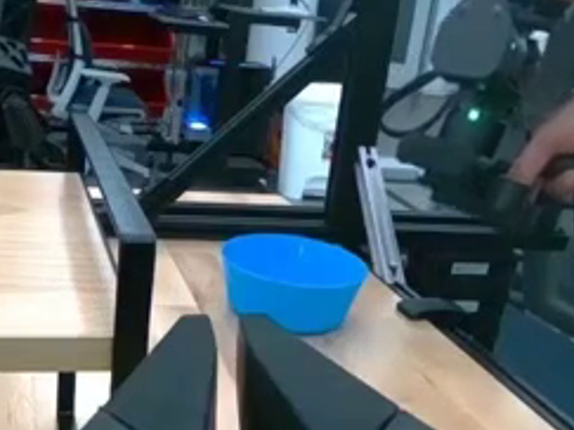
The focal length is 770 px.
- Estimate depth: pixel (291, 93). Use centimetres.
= 78.4
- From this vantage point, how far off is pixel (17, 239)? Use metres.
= 0.290
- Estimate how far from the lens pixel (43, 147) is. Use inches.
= 28.2
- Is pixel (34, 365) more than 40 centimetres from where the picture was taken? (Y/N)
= N
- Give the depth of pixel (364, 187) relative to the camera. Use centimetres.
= 80.7
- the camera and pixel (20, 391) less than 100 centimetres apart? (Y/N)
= Y
